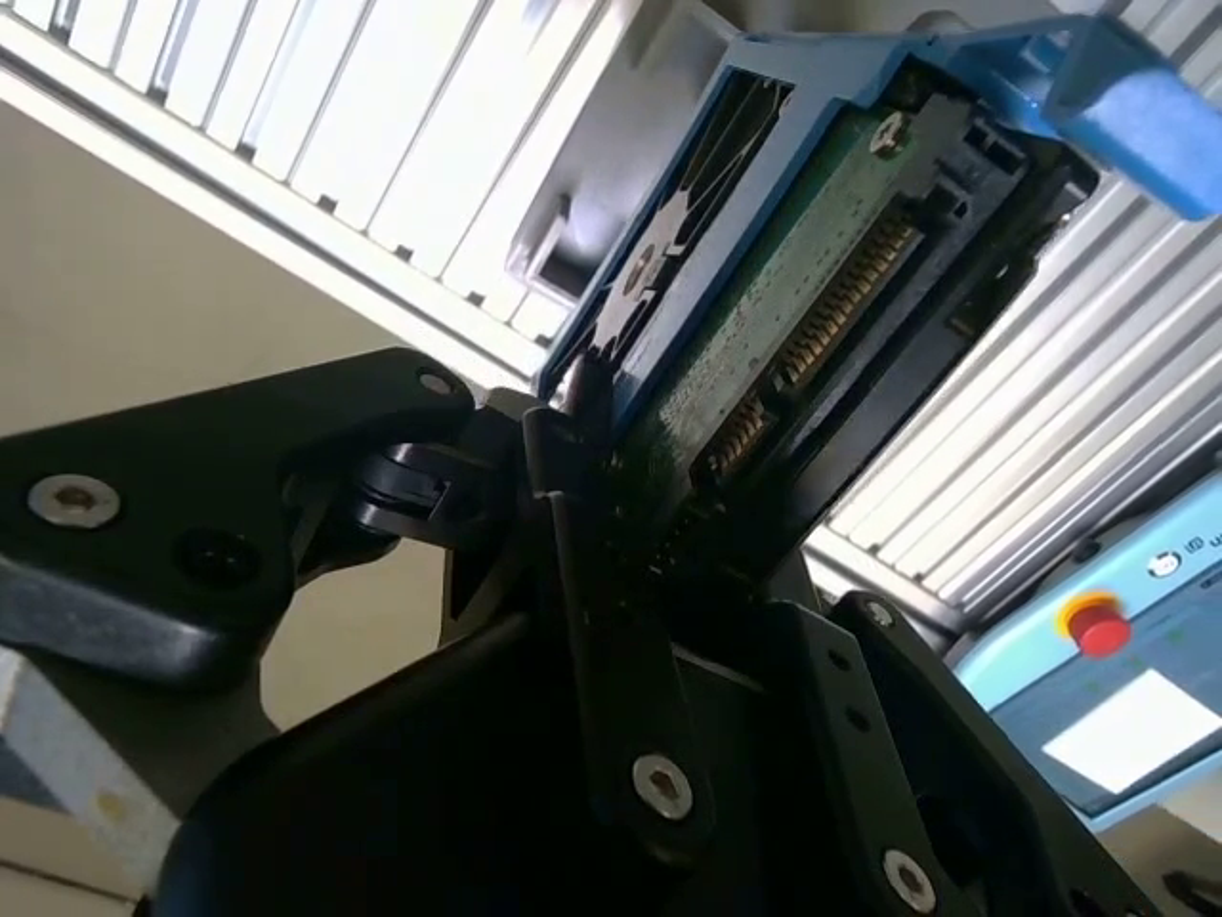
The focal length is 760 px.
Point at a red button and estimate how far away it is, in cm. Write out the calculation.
Pixel: (1100, 631)
Edge pixels: (1084, 608), (1116, 651)
Size in the image = sqrt((1116 - 1084)^2 + (651 - 608)^2) = 54 px
Actual size ≈ 2.8 cm
Depth = focal length * actual size / size in the image = 760 * 2.8 / 54 = 39.4 cm
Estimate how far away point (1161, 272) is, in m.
0.368
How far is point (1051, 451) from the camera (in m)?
0.421
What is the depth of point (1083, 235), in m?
0.359
